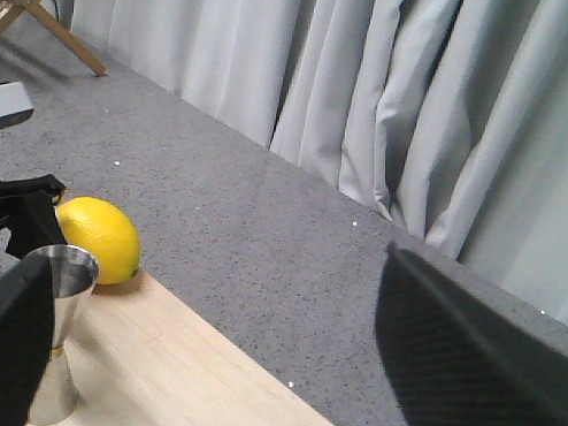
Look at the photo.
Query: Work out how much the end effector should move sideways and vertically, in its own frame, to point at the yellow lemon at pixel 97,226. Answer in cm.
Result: left: 10.0, down: 15.8
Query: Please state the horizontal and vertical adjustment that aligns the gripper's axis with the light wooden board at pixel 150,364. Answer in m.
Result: left: 0.053, down: 0.237
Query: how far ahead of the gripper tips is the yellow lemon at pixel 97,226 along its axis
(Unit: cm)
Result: 31.0
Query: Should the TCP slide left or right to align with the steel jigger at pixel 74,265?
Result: left
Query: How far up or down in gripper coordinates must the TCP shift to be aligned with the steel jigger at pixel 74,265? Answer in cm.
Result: down: 12.3
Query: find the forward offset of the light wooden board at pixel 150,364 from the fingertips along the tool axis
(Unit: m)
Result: 0.241
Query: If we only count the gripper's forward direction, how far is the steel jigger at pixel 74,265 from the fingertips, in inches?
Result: 7.8
